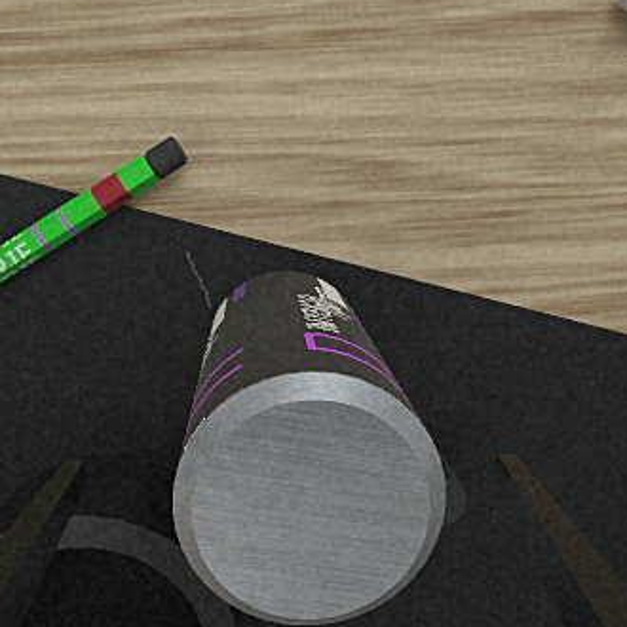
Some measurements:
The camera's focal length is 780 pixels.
Is the roll of tape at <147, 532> on the left or right of the gripper as seen in the photo?
a. right
b. left
-> b
Tell me how to nudge the arm so it's aiming right at the pencil.
a. left by 8.0 cm; up by 1.7 cm
b. right by 8.0 cm; up by 1.7 cm
-> a
Could you tell me the side and height adjustment to line the gripper up with point <354, 27>?
a. left by 2.1 cm; down by 8.1 cm
b. right by 2.1 cm; up by 8.1 cm
c. left by 2.1 cm; up by 8.1 cm
d. right by 2.1 cm; down by 8.1 cm
-> b
What's the tool-frame vertical offset between the gripper's line and the roll of tape?
a. down by 6.7 cm
b. up by 6.7 cm
-> a
